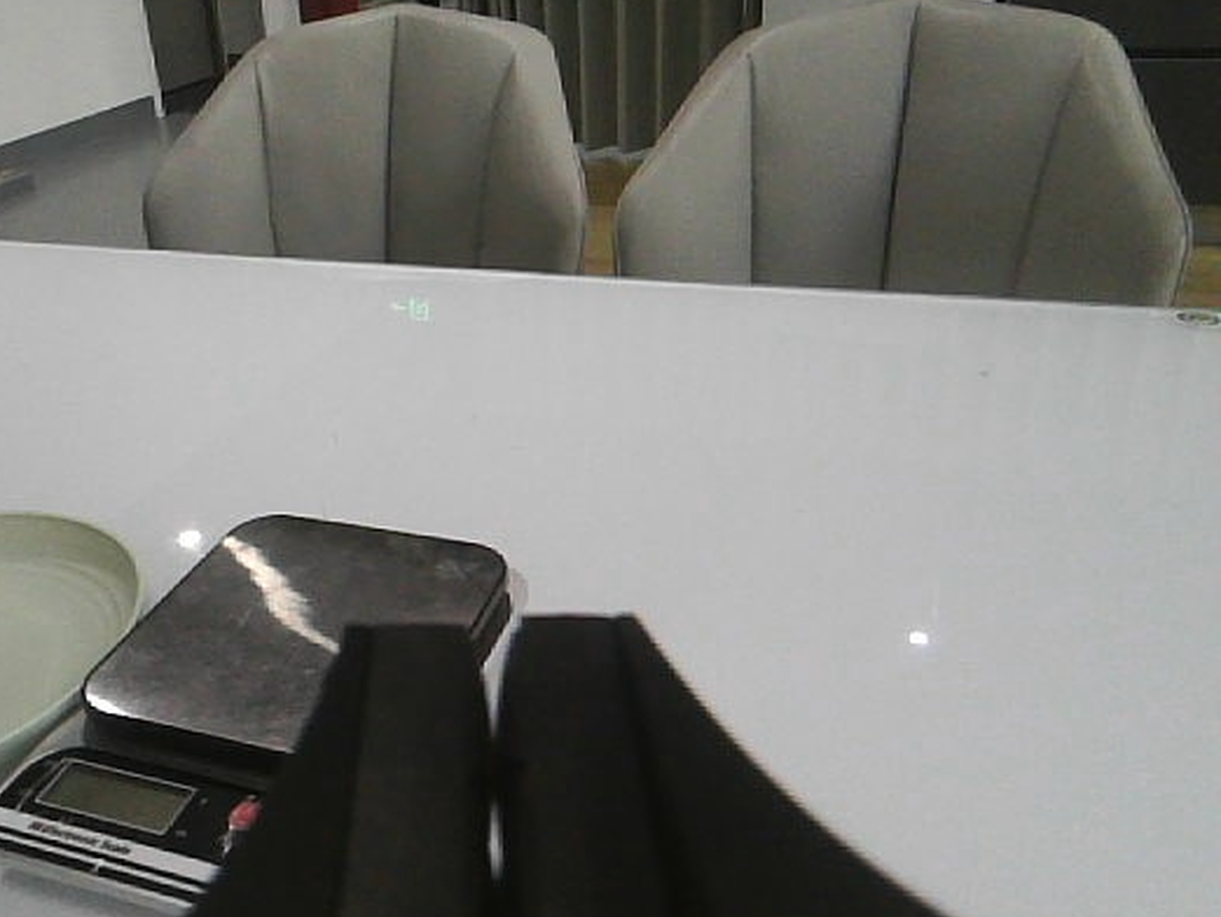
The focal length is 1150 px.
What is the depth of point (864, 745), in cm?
44.4
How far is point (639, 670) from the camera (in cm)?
10.4
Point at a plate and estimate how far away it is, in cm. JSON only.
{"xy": [22, 600], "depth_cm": 55.1}
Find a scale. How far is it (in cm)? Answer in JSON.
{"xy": [136, 810], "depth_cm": 40.2}
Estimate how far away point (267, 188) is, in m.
1.28
